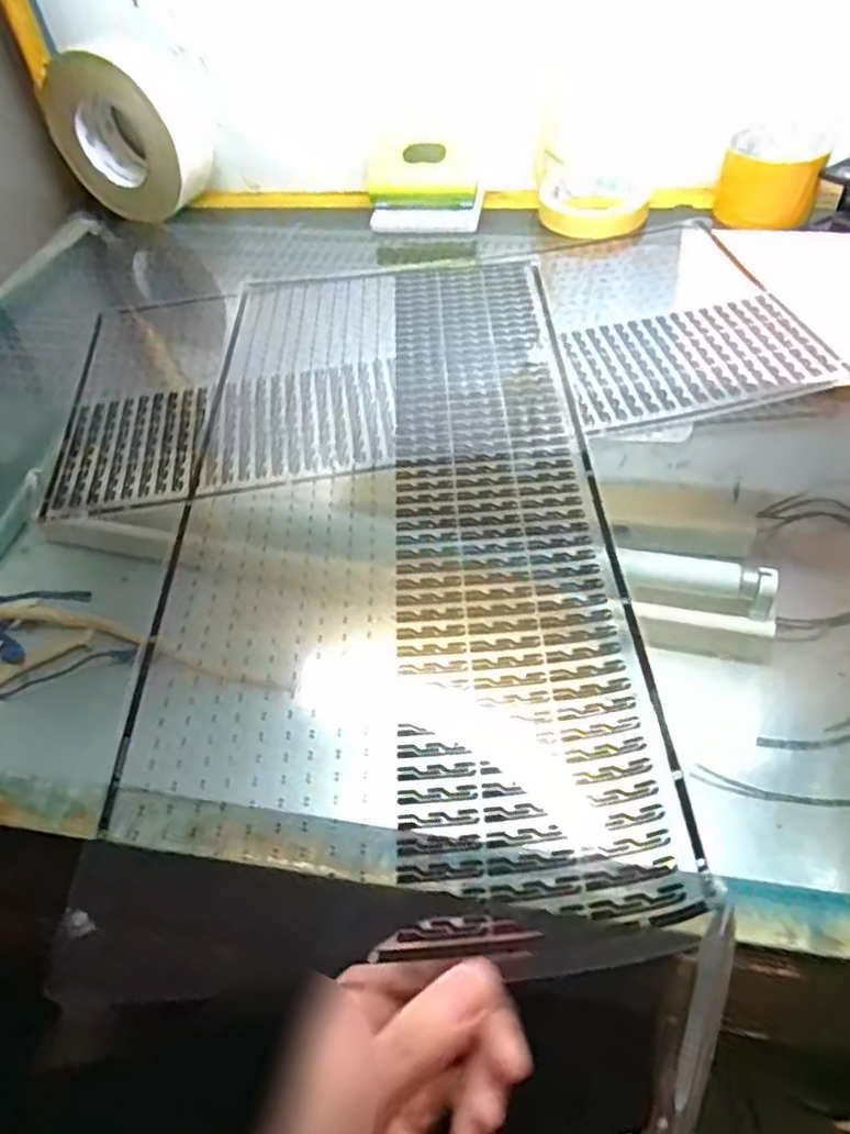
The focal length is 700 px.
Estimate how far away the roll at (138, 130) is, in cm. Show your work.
Endpoints: (58, 52), (176, 214)
Actual size ≈ 18.4 cm
Apparent size = √((176 - 58)² + (214 - 52)²) = 200 px
Depth = focal length · actual size / apparent size = 700 · 18.4 / 200 = 64.4 cm
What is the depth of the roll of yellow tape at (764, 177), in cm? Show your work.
Endpoints: (717, 178), (821, 177)
Actual size ≈ 8.9 cm
Apparent size = √((821 - 717)² + (178 - 177)²) = 104 px
Depth = focal length · actual size / apparent size = 700 · 8.9 / 104 = 59.9 cm
